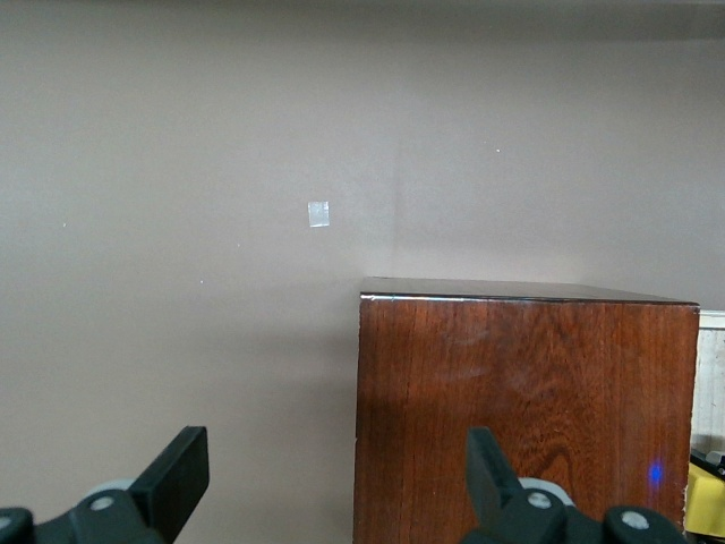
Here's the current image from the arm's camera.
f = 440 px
[request] Required end-effector translation to the yellow block? Spell it out.
[reply] Right: thirty centimetres, down: fourteen centimetres, forward: twenty centimetres.
